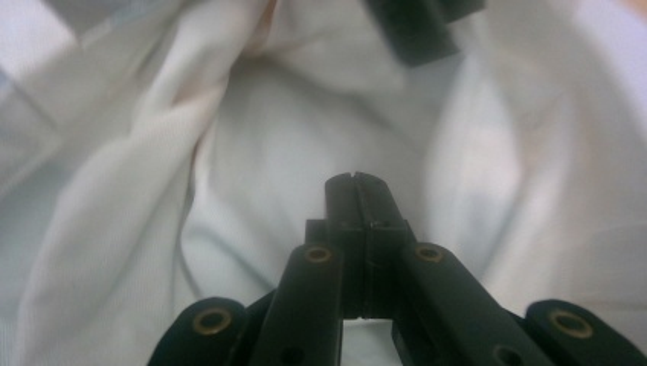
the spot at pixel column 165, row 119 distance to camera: 12.6 centimeters
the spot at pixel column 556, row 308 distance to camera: 6.0 centimeters
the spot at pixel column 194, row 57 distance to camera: 12.8 centimeters
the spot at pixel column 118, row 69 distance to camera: 13.3 centimeters
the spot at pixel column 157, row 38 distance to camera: 13.9 centimeters
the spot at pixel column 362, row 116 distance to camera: 18.7 centimeters
